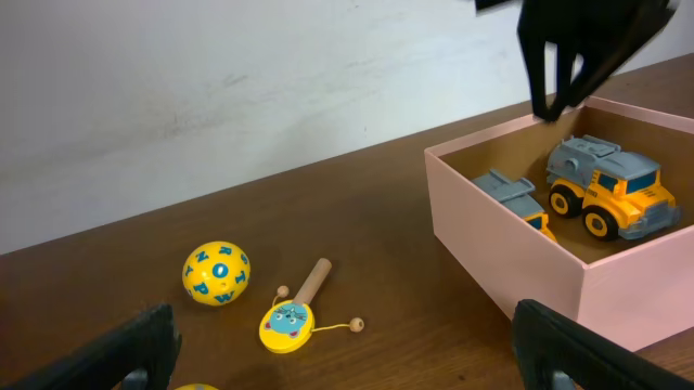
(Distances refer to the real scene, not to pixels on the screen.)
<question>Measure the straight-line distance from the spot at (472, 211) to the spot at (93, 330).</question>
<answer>40.6 centimeters</answer>
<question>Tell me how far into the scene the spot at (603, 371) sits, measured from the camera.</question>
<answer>6.2 centimeters</answer>
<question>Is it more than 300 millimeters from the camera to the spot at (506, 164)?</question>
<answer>yes</answer>
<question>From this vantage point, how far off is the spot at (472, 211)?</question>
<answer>28.0 centimeters</answer>
